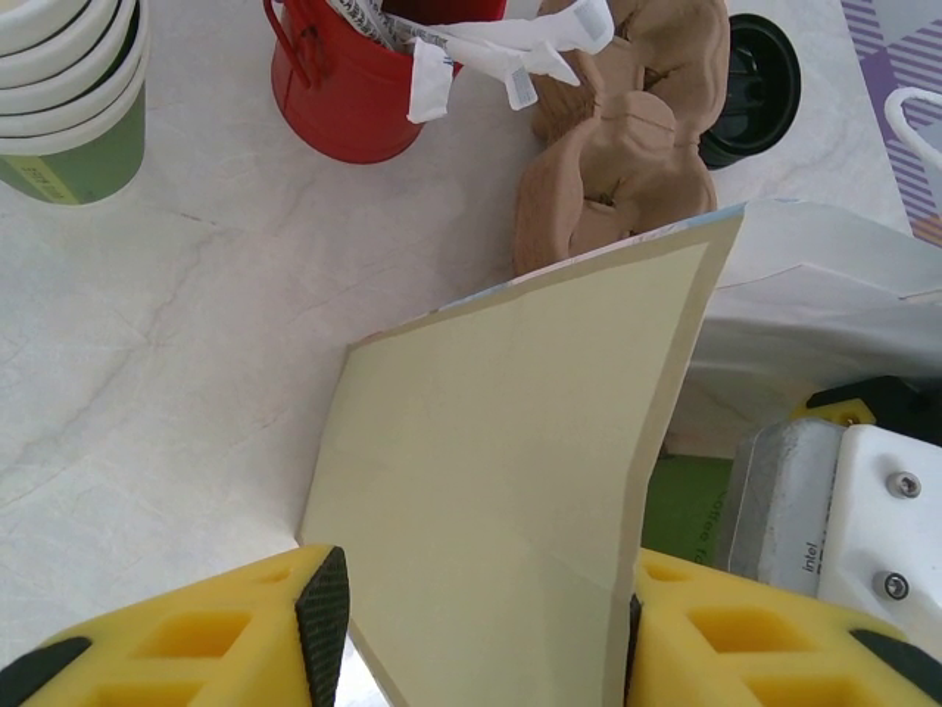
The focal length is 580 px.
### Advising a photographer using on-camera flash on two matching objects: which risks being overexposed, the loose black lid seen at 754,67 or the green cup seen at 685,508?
the green cup

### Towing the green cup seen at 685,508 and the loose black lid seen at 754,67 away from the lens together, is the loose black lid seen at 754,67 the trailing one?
no

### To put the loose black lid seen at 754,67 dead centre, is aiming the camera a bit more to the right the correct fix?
yes

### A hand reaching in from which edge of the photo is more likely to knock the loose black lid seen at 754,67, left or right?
right

